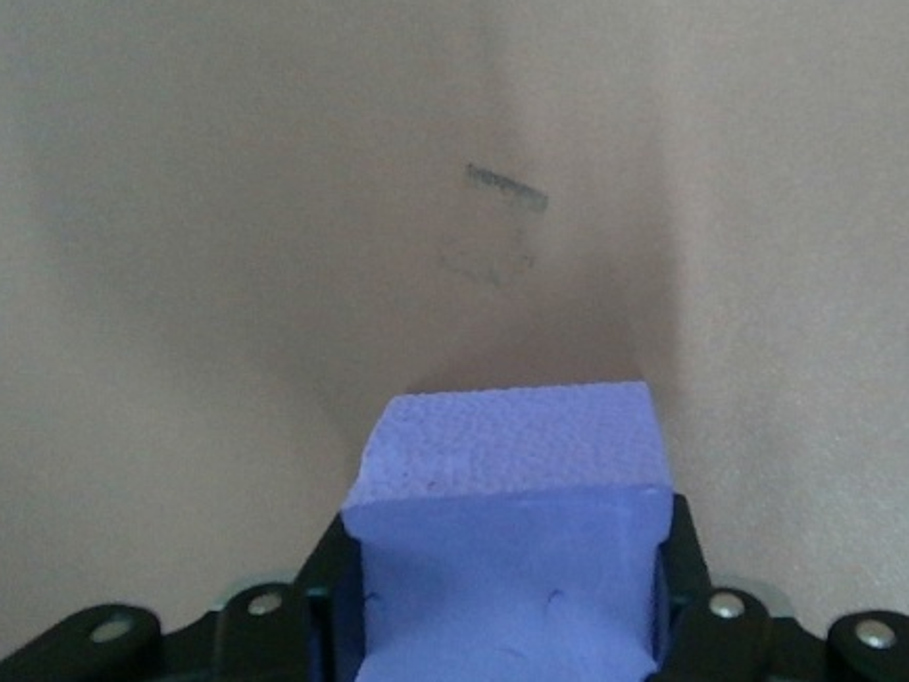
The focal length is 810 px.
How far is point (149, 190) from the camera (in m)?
0.187
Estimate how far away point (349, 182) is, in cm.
18.5
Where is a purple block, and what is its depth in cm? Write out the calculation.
Pixel: (507, 512)
Edge pixels: (366, 580), (654, 567)
Size in pixels = √((654 − 366)² + (580 − 567)²) = 288 px
Real size ≈ 4.8 cm
Distance from the camera = focal length × real size ÷ size in pixels = 810 × 4.8 ÷ 288 = 13.5 cm
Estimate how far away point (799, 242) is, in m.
0.183
